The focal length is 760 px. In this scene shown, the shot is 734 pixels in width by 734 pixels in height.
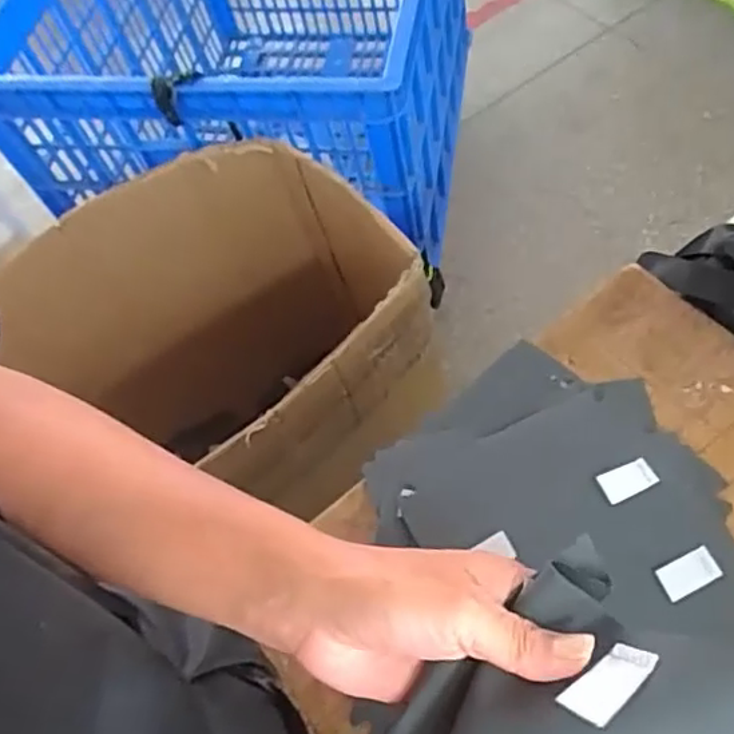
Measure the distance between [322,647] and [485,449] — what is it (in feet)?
0.801

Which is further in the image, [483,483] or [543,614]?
[483,483]

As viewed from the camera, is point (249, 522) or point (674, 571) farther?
point (674, 571)

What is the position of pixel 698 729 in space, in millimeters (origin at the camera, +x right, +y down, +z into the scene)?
(118, 129, 252)

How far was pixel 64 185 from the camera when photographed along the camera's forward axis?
4.756 ft

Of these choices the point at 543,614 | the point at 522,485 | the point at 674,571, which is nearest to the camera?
the point at 543,614

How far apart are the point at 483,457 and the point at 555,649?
0.239 metres

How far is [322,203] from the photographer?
1.099 meters

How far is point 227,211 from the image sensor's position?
3.654 ft

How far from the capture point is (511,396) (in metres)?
0.541

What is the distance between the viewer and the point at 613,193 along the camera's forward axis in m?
1.721

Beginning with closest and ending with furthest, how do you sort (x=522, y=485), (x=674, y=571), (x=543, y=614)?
(x=543, y=614) < (x=674, y=571) < (x=522, y=485)

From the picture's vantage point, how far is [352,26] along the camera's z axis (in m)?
2.326

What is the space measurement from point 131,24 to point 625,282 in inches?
68.51

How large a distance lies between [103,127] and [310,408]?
689mm

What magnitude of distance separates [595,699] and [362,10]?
7.693 feet

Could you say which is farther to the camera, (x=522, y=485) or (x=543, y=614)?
(x=522, y=485)

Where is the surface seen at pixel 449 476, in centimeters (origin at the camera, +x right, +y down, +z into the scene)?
(5.9, 7.5, 51.0)

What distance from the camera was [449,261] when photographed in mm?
1738

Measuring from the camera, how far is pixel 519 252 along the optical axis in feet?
5.607

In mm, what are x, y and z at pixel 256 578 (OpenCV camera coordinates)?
(-41, 83, 307)

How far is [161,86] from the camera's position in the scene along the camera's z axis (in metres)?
1.173

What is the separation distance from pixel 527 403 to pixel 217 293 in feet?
2.405
